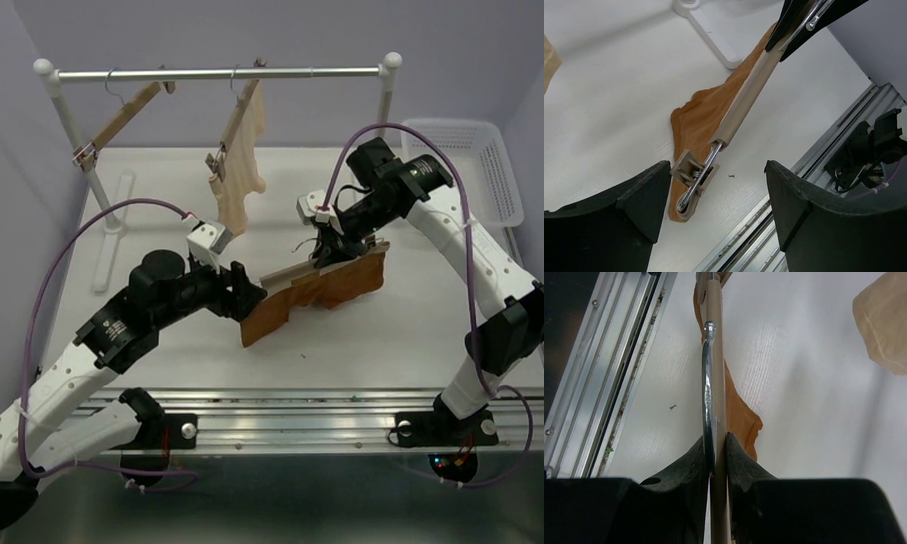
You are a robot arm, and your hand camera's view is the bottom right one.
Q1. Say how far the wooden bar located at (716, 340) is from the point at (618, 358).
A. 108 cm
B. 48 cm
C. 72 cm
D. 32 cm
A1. D.

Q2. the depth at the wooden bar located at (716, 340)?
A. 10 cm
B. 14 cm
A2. B.

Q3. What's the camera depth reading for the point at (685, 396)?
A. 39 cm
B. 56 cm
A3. A.

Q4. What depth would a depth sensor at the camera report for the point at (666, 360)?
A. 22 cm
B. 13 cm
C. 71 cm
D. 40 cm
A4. D.

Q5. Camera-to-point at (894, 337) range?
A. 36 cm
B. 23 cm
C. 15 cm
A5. B.

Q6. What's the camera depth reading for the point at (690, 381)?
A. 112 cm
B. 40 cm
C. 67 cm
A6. B.

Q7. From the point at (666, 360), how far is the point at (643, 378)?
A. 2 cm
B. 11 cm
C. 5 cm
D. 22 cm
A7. C.

